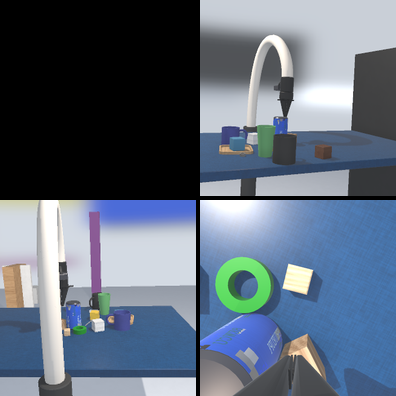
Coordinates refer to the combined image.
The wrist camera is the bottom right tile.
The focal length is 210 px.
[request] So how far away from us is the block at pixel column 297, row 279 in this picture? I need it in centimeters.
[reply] 21.3
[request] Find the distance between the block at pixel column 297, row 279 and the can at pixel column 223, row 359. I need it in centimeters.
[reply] 11.1
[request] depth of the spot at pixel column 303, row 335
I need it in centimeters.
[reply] 24.6
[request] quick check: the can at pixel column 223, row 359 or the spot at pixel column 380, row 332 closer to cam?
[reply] can at pixel column 223, row 359
